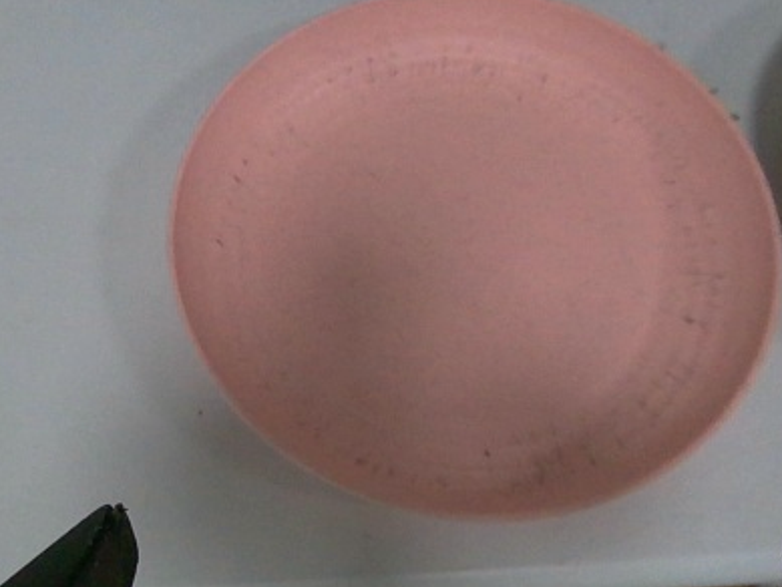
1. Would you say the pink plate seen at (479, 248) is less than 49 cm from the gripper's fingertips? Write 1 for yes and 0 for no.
1
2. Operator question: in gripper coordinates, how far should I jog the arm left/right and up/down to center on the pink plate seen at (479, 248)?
3.6 cm to the right, 5.9 cm down
